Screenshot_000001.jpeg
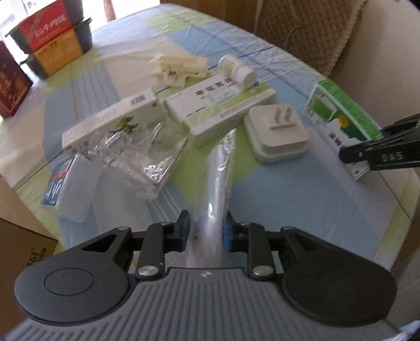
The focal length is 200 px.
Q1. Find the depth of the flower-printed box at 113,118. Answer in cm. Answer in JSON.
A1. {"answer_cm": 19.0}

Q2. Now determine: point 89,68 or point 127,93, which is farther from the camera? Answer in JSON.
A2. {"answer": "point 89,68"}

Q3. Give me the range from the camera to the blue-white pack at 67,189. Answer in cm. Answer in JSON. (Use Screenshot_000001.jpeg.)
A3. {"answer_cm": 12.8}

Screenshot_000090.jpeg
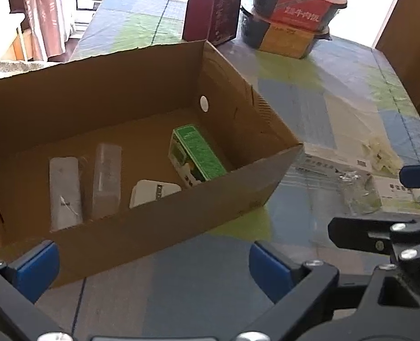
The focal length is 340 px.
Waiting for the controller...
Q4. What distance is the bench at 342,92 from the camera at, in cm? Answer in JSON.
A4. {"answer_cm": 68.4}

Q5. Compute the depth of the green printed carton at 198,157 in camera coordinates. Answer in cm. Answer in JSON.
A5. {"answer_cm": 41.1}

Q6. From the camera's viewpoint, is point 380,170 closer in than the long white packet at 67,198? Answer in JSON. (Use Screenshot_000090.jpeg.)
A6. {"answer": false}

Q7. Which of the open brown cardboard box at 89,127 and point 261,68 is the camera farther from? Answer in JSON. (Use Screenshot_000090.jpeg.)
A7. {"answer": "point 261,68"}

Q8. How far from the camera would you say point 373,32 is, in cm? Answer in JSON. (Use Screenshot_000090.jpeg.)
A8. {"answer_cm": 88.3}

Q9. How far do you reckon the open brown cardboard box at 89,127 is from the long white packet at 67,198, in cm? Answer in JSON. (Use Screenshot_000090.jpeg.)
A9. {"answer_cm": 12.7}

